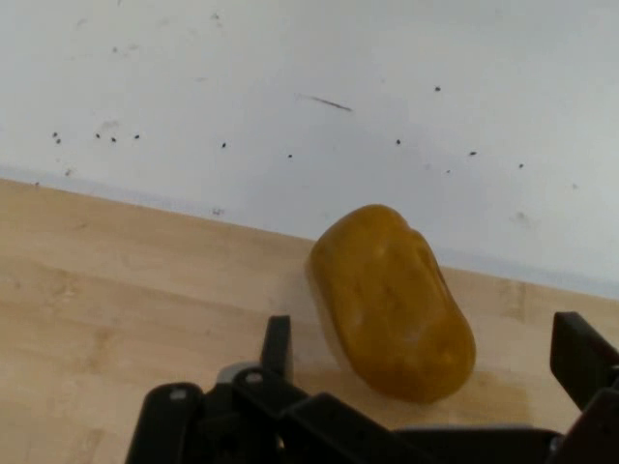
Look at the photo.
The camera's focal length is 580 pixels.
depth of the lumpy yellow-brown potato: 25 centimetres
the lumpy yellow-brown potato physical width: 5 centimetres
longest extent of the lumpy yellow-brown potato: 9 centimetres
